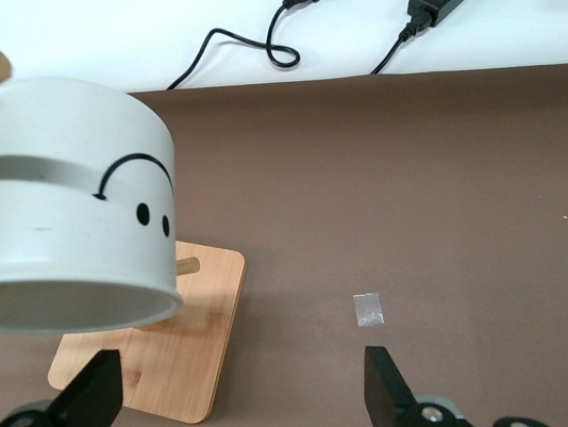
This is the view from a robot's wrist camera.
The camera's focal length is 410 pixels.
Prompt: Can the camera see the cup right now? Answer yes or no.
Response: Yes.

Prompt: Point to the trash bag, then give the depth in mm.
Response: I can't find the trash bag in this picture.

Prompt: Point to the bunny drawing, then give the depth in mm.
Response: This photo doesn't show any bunny drawing.

